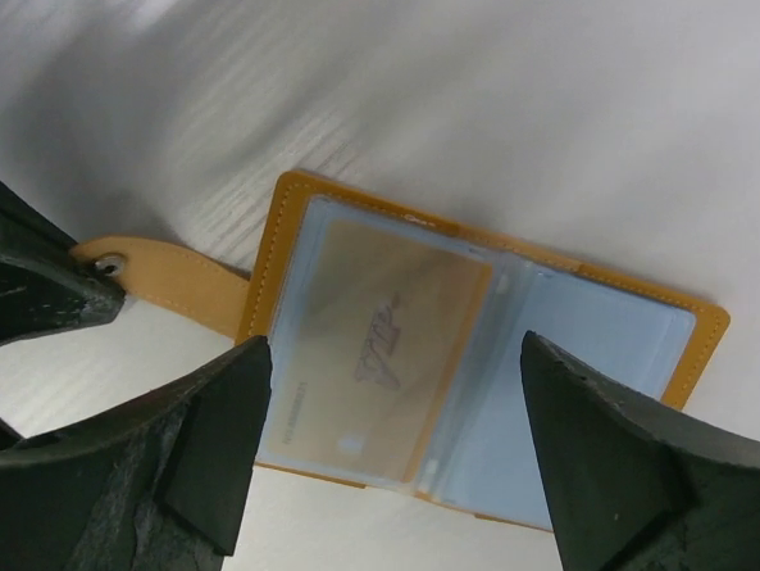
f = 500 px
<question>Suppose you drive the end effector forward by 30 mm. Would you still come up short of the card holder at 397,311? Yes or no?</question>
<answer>No.</answer>
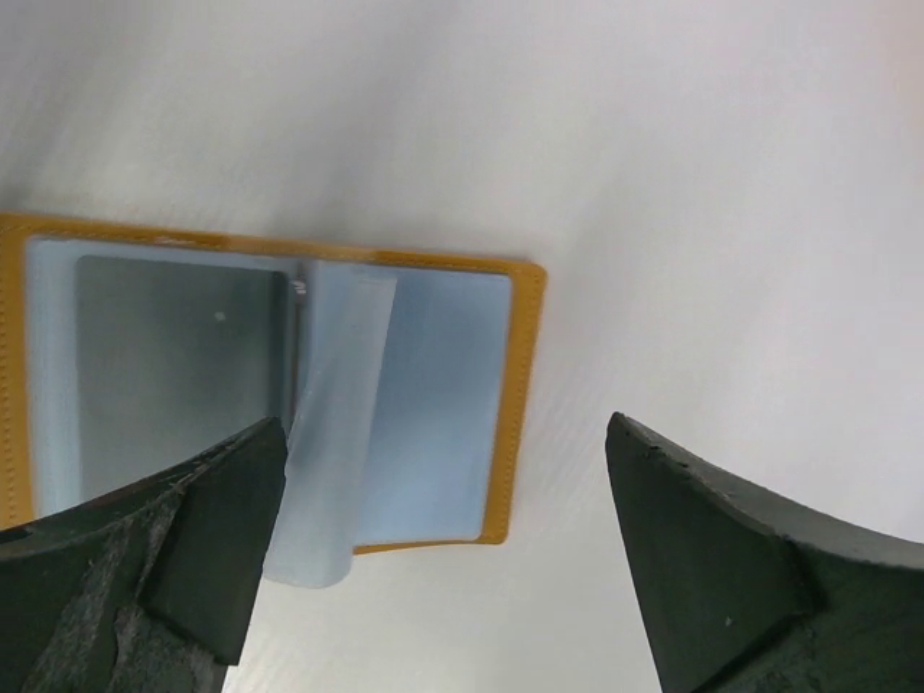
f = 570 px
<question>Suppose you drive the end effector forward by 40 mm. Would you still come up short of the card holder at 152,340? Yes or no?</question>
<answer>No.</answer>
